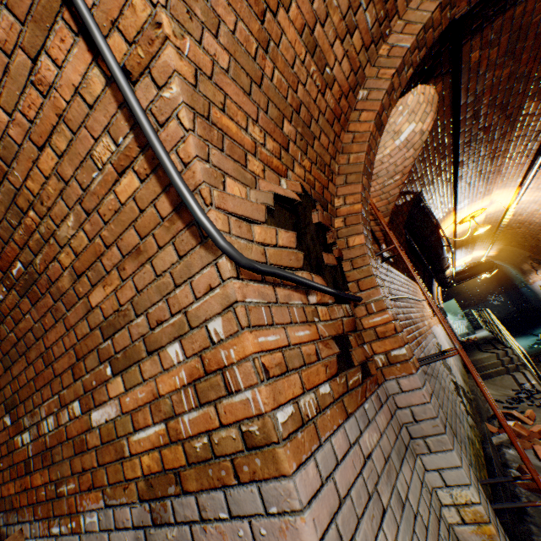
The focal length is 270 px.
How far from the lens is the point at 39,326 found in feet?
5.67

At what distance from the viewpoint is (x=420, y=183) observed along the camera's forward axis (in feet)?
15.2

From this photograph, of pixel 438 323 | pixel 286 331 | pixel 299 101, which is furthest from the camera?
pixel 438 323

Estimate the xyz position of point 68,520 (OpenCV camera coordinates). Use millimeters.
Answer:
(-1139, 1406, 1522)

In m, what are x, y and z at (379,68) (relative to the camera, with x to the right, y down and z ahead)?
(0.89, -1.63, 2.19)

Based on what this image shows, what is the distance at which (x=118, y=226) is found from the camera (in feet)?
4.14

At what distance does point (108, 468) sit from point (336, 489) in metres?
1.13

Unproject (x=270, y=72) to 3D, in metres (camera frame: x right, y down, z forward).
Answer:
(0.00, -1.05, 1.44)

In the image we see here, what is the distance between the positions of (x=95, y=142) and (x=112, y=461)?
1508mm

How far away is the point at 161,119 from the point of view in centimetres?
104

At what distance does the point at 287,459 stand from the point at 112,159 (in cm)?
135

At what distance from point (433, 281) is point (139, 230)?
45.8ft

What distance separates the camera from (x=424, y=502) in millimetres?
1491

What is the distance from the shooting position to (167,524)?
109 cm

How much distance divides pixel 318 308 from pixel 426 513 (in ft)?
4.02

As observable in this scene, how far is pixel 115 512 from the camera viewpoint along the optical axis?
129cm

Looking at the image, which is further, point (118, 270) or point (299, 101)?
point (299, 101)

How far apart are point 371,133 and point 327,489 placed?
2331mm

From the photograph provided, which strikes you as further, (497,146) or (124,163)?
(497,146)

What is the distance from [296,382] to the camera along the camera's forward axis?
1047 millimetres

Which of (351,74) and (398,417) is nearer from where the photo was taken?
(398,417)

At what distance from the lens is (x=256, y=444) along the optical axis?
0.89 meters

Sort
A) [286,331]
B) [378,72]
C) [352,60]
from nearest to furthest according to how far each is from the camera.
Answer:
[286,331] → [352,60] → [378,72]
